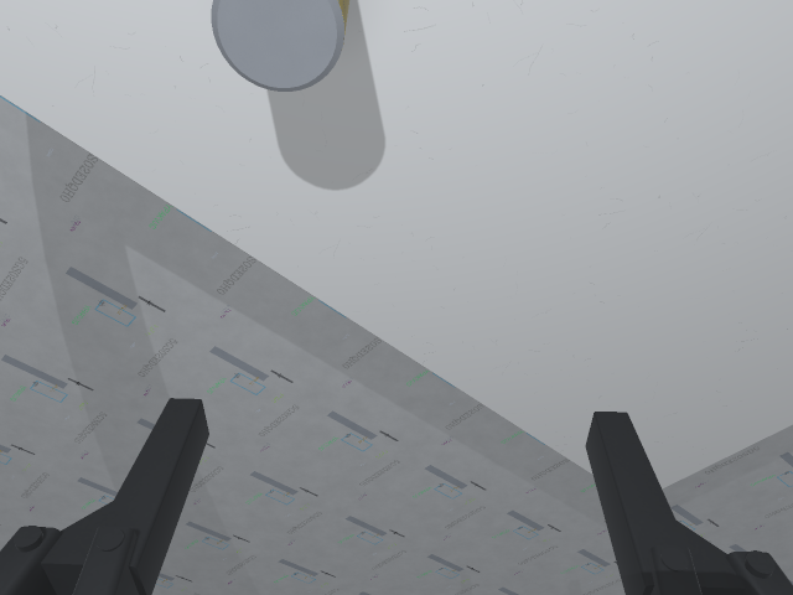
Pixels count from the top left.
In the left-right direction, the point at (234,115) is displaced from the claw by 0.14 m to the left.
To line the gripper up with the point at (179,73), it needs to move 0.18 m to the left.
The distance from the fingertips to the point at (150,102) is 0.44 m.
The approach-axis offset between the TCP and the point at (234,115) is 0.39 m.
